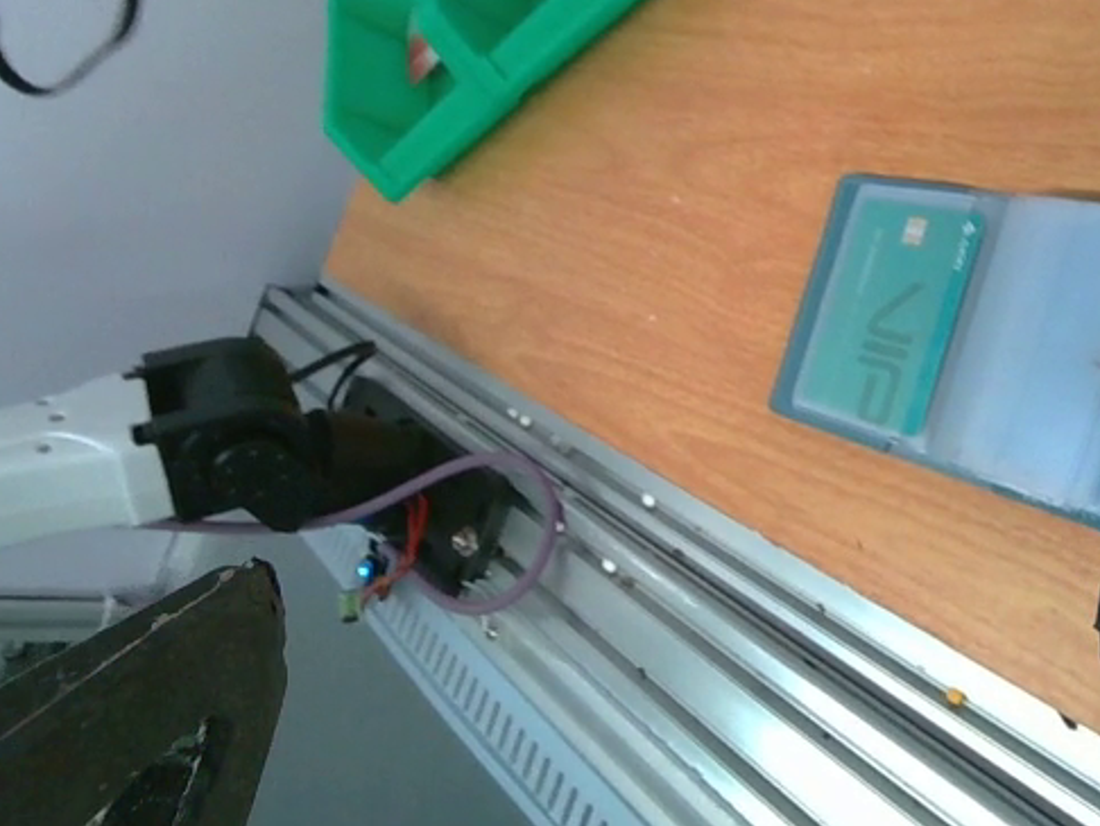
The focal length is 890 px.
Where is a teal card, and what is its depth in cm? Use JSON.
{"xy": [874, 360], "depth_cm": 33.6}
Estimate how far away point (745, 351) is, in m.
0.39
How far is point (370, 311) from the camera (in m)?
0.64
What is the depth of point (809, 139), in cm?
39.7
